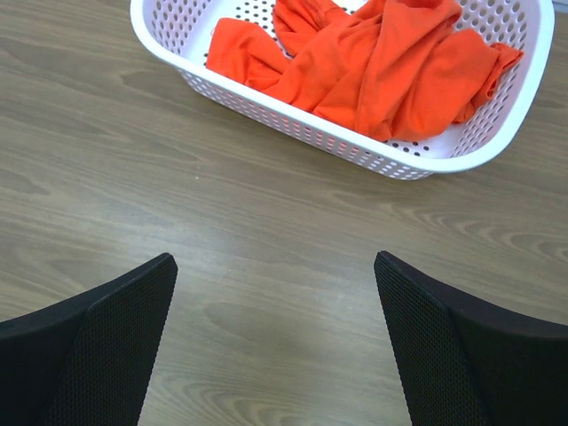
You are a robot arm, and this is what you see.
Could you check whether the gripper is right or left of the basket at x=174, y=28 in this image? Right
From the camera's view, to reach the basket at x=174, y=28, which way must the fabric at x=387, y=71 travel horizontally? Left
